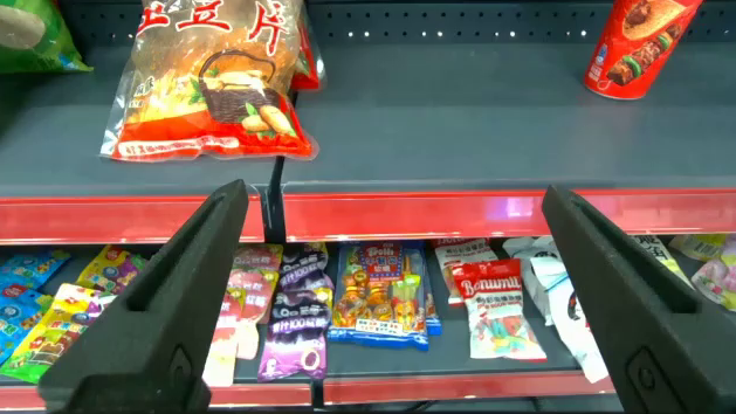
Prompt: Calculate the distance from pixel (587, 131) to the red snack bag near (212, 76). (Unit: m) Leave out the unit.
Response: 0.332

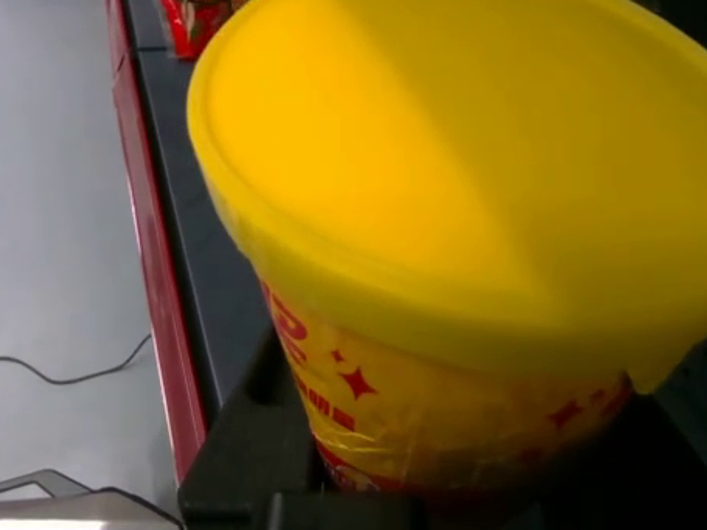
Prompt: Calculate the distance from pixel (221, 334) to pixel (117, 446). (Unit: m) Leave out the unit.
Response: 0.960

